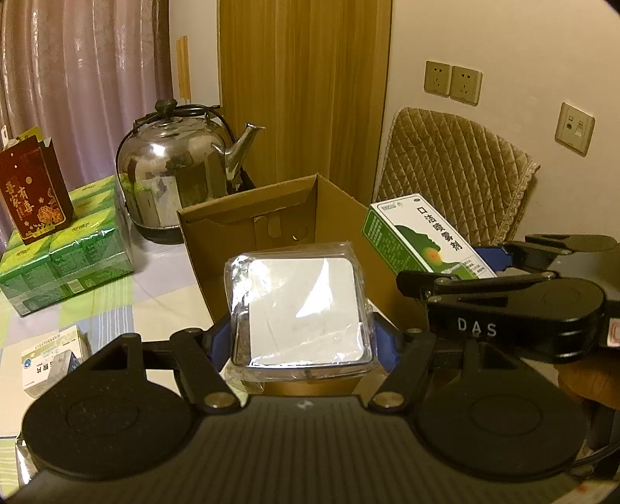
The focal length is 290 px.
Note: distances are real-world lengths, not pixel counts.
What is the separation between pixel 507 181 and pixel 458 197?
0.467 ft

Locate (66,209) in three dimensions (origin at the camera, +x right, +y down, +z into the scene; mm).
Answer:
(-401, -64, 363)

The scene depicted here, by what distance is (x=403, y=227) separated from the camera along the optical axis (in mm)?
200

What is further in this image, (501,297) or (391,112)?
(391,112)

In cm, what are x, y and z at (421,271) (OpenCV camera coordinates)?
(7.3, 1.5, 17.2)

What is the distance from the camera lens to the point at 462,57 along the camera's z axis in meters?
0.51

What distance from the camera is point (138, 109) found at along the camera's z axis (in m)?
1.06

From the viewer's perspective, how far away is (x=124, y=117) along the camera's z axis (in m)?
1.04

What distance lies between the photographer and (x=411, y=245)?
7.42 inches

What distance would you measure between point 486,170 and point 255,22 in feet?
1.95

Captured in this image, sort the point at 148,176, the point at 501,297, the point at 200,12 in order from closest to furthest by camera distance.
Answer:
the point at 501,297, the point at 148,176, the point at 200,12

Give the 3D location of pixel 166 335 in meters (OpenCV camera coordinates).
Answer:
(-0.181, 0.115, 0.337)

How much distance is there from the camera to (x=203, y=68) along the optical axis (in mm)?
598

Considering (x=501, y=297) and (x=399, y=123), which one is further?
(x=399, y=123)

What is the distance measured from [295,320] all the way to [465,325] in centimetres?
7.9

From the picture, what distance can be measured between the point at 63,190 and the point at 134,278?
0.21 m

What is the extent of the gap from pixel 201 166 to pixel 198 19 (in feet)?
1.50

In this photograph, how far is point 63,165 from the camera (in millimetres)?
971

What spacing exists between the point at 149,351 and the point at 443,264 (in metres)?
0.18

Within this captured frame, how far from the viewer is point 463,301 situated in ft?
0.39

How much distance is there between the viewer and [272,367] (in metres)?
0.12

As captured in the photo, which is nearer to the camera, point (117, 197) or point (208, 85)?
point (117, 197)

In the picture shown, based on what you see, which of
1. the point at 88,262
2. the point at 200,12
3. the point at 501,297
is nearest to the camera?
the point at 501,297
